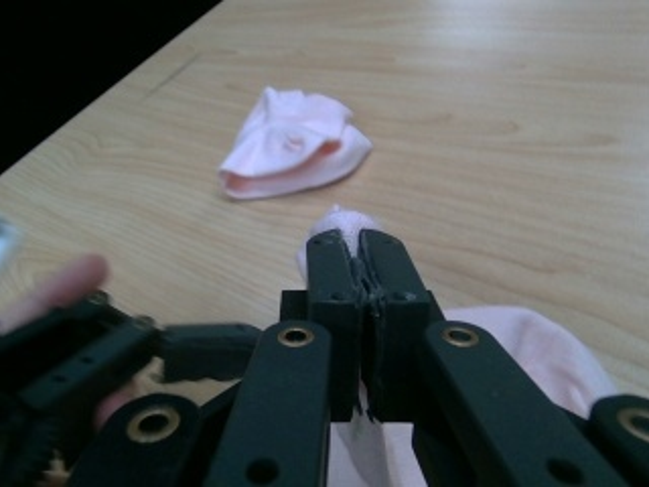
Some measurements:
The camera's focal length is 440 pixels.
Q1. Hey, how wide's the pale cloth at x=299, y=147 (centimetres)? Tell me briefly.
A1. Around 8.8 centimetres across.

Q2. How far is the pale cloth at x=299, y=147 from me, looking through this camera (centimetres)? Tell me briefly.
A2. 26.6 centimetres, roughly.

